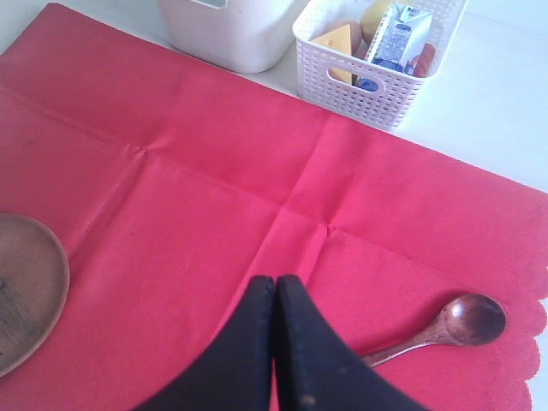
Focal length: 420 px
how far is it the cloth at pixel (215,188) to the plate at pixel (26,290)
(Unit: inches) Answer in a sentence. A string stretched from the cloth at pixel (215,188) to the plate at pixel (26,290) would measure 7.3 inches.
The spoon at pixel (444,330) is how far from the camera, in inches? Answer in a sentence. The camera's distance to the spoon at pixel (444,330) comes out to 13.7 inches.
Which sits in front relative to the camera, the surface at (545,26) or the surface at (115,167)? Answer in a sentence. Of the surface at (545,26) and the surface at (115,167), the camera is closer to the surface at (115,167).
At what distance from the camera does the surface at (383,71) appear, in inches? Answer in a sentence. The camera is separated from the surface at (383,71) by 15.5 inches.
